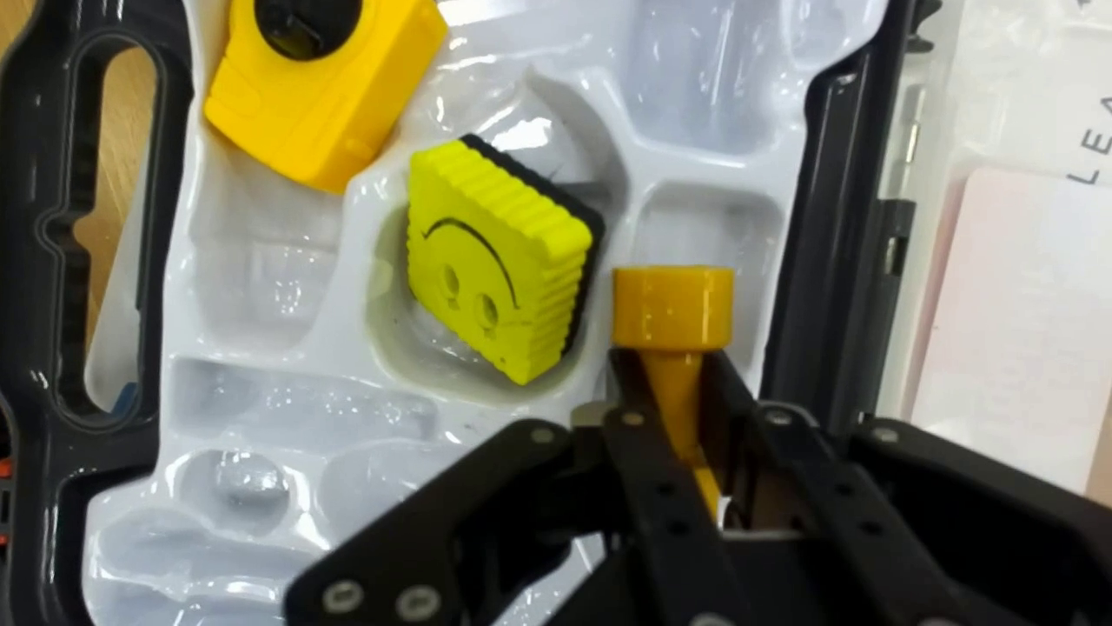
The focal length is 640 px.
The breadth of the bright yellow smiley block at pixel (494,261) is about 5.2 centimetres.
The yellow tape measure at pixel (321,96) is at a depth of 16.3 centimetres.
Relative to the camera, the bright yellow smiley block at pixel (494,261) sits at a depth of 15.3 centimetres.
